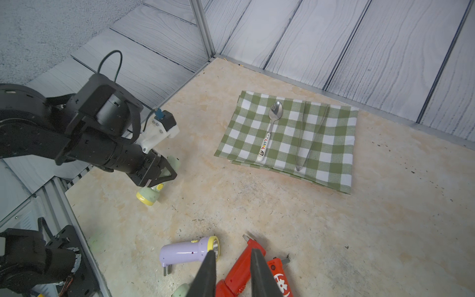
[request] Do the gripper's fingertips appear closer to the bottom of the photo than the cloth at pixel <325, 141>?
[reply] Yes.
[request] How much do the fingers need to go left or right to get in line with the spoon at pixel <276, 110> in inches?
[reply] My estimate is 4 inches right.
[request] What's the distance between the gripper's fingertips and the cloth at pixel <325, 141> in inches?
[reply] 15 inches from the fingertips.
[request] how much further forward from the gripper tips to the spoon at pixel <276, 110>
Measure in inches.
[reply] 16 inches forward.
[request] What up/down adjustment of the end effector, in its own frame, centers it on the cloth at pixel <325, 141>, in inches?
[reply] The gripper should go 2 inches down.
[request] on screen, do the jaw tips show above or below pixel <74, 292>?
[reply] In the photo, the jaw tips are above pixel <74, 292>.
